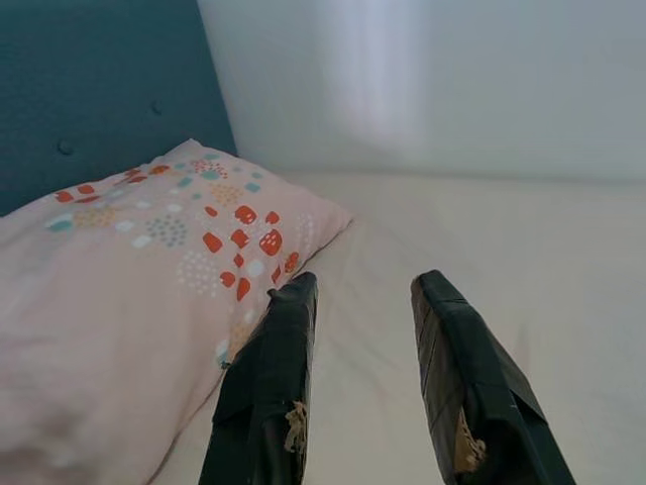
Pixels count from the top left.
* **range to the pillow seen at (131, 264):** 49.5 cm
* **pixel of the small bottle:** no small bottle in this image
